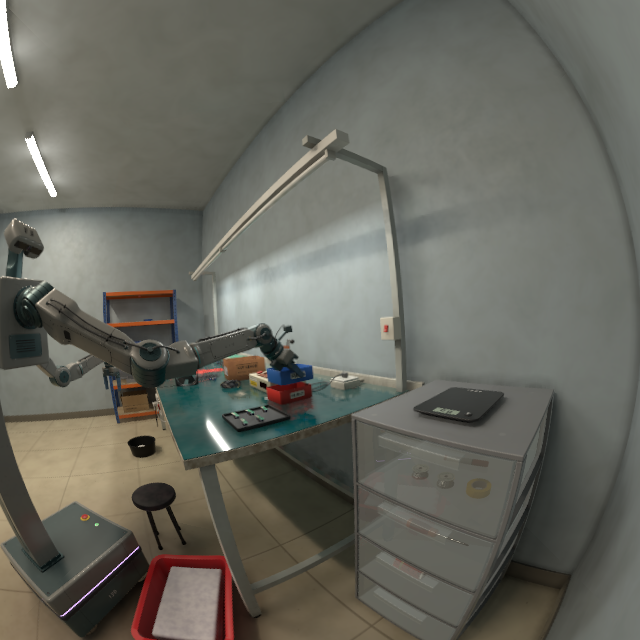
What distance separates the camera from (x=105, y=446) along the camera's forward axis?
185.5 centimetres

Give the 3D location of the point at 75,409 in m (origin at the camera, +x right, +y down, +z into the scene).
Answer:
(-3.057, 1.119, 2.418)

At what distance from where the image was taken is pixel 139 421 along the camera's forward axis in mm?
2608

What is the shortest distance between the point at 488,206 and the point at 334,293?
82.2 centimetres

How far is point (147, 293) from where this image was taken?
2.773 metres

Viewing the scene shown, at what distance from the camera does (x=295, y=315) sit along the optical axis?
1.662 m

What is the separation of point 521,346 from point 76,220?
4.359 meters

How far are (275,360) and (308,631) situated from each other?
99.7 cm

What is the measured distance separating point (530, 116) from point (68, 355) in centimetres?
433.4

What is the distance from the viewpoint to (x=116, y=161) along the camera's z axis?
189.6 centimetres

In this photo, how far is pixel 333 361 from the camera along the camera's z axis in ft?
4.587

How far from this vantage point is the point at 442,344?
908 millimetres

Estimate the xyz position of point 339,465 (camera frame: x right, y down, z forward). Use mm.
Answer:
(108, 805, 1401)

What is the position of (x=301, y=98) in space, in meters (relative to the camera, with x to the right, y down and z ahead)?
(-0.127, -1.522, 1.497)

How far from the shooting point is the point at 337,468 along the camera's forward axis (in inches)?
55.76

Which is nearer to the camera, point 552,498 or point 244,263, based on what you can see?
point 552,498

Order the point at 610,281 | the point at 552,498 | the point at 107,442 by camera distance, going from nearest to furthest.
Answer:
the point at 610,281 < the point at 552,498 < the point at 107,442

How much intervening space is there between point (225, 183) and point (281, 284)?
5.871 feet

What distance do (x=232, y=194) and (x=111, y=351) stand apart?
242.3 cm

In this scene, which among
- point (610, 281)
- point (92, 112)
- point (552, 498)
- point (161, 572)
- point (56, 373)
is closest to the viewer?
point (610, 281)

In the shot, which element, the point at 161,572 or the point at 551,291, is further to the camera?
the point at 161,572

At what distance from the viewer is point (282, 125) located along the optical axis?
170.5cm

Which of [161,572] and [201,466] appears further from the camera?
[161,572]
